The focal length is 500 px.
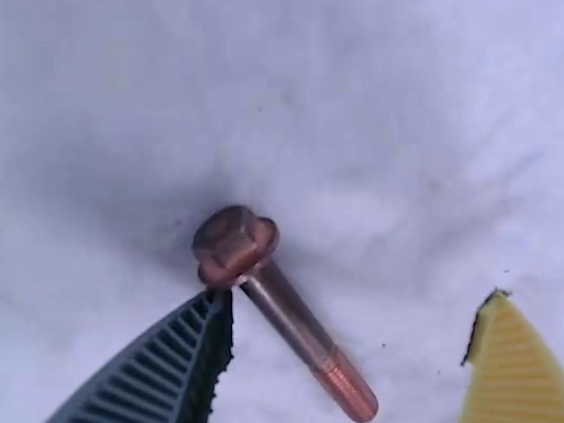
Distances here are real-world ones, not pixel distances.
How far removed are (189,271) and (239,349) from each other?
2.9 cm

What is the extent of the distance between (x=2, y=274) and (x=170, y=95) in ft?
0.21

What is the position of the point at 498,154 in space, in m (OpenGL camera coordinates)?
(0.060, 0.016, -0.140)

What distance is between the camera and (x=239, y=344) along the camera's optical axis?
14.5cm

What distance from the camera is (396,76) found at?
0.13m

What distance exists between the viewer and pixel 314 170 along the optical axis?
13.3cm

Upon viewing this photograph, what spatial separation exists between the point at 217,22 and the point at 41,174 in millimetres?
57

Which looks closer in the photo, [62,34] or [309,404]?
[62,34]

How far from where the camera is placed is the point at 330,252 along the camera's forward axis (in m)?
0.14

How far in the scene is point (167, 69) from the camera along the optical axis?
0.391 feet

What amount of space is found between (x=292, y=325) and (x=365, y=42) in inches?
3.00

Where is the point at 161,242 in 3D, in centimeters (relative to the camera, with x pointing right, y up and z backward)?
(-3.2, -0.8, -13.2)

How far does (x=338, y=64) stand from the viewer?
0.12m

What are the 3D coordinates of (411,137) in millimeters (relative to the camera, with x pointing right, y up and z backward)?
(35, 20, -134)

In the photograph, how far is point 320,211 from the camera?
0.14 meters

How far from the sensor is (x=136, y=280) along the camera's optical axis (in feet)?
0.44

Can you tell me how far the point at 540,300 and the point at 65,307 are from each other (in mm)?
142

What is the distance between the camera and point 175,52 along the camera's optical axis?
118 mm

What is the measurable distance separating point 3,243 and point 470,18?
0.13 m

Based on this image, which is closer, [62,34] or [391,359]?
[62,34]
